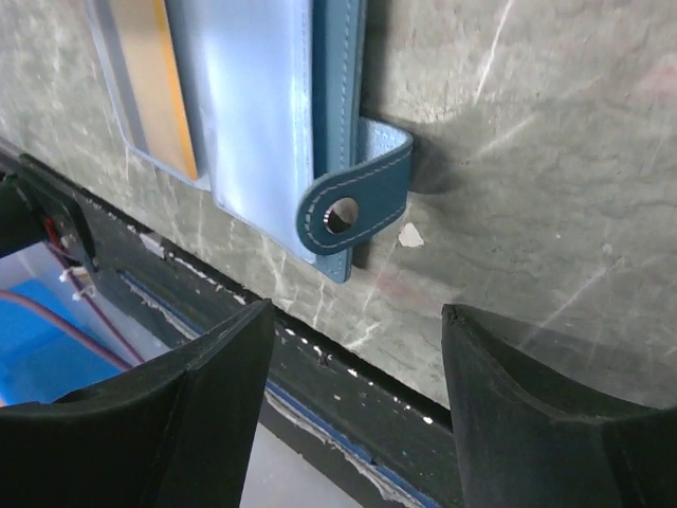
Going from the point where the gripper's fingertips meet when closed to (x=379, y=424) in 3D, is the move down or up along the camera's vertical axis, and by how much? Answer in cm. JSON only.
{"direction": "down", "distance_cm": 6.4}

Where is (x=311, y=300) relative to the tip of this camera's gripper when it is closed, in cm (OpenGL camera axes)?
(-1.8, -0.3, -5.9)

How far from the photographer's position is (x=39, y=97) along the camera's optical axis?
0.332m

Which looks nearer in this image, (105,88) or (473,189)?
(473,189)

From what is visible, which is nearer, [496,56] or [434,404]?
[496,56]

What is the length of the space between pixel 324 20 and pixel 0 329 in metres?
0.657

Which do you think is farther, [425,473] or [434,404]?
[425,473]

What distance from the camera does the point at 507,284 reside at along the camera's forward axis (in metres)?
0.129

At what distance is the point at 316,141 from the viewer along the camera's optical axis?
0.140 metres

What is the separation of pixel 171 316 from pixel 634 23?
13.28 inches

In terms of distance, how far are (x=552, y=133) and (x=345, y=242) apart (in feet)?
0.189

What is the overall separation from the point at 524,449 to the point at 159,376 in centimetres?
6.4

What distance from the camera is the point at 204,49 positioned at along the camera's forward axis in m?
0.159

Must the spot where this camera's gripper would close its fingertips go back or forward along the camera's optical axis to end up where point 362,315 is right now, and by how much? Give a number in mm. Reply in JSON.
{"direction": "forward", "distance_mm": 37}

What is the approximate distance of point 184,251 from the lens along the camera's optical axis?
29.0 cm

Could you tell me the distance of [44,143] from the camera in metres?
0.377

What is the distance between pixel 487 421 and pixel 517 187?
59 millimetres

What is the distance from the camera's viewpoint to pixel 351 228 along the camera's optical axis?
0.122 meters

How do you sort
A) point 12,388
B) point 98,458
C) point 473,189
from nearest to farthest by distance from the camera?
point 98,458 < point 473,189 < point 12,388

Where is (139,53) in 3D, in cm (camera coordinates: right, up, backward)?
(-7.7, 7.8, -18.3)

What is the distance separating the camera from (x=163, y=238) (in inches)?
12.03

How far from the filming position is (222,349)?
0.101 metres

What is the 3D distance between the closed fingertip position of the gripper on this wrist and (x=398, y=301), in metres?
0.023

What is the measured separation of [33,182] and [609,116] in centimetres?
46.2

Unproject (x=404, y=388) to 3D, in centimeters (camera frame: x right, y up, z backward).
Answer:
(2.8, -5.8, -19.5)

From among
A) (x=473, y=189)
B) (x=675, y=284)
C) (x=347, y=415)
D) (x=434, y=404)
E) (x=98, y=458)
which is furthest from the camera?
(x=347, y=415)

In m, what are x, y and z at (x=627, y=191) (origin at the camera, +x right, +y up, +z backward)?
(0.063, 0.014, -0.094)
